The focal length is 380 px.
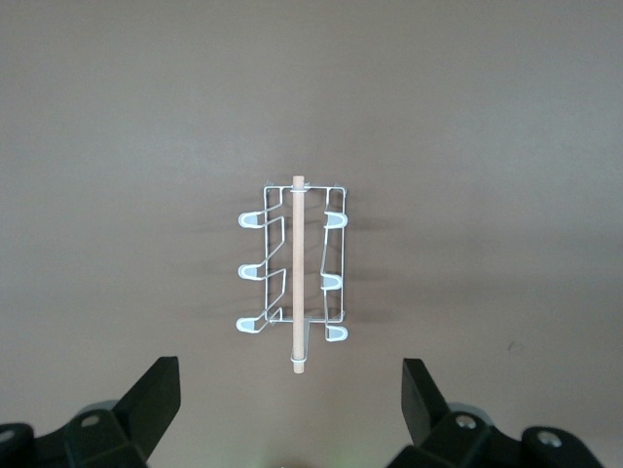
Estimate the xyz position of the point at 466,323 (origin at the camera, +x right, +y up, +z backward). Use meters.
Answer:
(0.263, -0.147, -0.649)

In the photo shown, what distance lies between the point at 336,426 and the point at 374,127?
52.9 centimetres

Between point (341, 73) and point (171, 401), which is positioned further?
point (341, 73)

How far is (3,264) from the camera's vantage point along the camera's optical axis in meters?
0.66

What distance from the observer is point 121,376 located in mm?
680

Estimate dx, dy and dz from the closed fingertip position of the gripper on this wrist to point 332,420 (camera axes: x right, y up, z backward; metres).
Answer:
(0.043, -0.268, -0.516)

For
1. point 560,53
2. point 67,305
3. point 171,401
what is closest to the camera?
point 171,401

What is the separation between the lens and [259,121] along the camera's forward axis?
613mm

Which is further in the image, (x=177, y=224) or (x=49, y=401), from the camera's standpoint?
(x=49, y=401)

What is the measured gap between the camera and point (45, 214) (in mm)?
642

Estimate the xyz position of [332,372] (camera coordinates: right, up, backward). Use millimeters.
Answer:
(32, -239, -668)

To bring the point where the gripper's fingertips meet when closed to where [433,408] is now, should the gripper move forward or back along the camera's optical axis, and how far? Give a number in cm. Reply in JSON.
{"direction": "back", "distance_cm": 4.8}

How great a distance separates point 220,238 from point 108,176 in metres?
0.21

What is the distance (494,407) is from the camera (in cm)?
66.8

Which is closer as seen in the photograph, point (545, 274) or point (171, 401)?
point (171, 401)

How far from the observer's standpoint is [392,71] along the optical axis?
0.60 metres

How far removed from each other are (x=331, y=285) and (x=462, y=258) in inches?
10.83

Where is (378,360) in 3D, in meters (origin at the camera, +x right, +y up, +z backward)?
(0.112, -0.214, -0.662)

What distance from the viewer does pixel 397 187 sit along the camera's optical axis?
0.62 meters

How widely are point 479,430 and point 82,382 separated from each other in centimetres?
77.7

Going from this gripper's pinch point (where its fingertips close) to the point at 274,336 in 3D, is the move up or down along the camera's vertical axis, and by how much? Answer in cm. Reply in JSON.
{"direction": "down", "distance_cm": 11.1}

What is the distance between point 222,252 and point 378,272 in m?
0.27

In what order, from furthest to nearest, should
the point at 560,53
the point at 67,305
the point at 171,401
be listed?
the point at 67,305
the point at 560,53
the point at 171,401

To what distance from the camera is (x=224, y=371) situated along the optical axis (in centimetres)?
67.3

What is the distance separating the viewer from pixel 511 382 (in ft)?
2.17

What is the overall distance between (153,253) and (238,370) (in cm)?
25.4

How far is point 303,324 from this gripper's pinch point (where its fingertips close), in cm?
31.4
